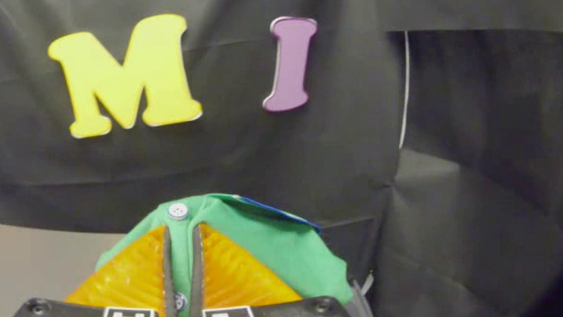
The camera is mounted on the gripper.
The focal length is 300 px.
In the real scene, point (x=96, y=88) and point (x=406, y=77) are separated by 87.2 cm, point to point.
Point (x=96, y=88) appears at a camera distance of 59.2 cm.
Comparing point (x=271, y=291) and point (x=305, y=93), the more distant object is point (x=305, y=93).
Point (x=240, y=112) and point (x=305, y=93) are 19.0 cm apart.
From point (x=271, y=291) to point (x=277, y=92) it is 72.1 cm.
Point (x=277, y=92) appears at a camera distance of 77.4 cm.
